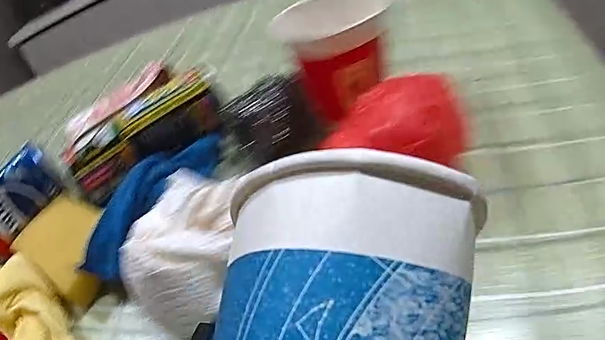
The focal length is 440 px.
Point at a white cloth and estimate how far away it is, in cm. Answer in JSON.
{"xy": [177, 264], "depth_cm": 20.1}
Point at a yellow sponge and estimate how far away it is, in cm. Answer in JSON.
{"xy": [60, 243], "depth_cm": 26.2}
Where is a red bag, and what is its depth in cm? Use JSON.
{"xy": [403, 122], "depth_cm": 20.8}
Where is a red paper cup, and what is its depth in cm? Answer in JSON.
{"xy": [340, 58], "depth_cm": 24.8}
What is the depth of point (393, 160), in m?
0.084
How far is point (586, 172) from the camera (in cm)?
22.0
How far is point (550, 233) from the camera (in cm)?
20.2
